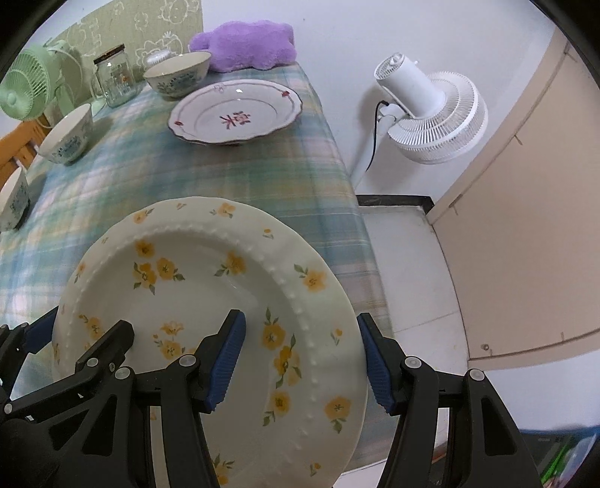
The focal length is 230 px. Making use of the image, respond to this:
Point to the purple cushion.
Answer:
(244, 45)

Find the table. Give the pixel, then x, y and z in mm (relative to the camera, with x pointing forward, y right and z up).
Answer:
[113, 176], at (223, -250, 107)

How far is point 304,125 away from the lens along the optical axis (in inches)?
11.13

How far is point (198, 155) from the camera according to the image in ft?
0.800

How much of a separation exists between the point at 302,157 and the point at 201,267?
18.5cm

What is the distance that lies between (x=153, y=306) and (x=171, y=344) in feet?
0.090

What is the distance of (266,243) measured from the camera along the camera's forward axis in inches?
4.69

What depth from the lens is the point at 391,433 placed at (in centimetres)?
14.3

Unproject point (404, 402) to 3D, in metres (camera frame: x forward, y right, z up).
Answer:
(0.060, 0.036, -0.049)

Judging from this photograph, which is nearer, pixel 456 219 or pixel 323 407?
pixel 323 407

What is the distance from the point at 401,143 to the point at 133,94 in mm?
624

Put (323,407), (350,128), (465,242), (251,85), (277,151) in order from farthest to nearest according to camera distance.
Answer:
(465,242), (350,128), (251,85), (277,151), (323,407)

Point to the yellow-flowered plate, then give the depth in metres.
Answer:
(210, 300), 0.131 metres

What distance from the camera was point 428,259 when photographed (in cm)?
107.0

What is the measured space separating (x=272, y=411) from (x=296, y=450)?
0.029 m

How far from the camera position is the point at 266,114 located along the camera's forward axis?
10.85 inches

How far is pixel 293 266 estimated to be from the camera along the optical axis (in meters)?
0.114

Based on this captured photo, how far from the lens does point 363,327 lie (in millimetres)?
102

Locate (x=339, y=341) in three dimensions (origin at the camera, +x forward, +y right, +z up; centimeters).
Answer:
(9.8, 1.8, -3.8)

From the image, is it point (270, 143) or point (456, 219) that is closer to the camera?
point (270, 143)
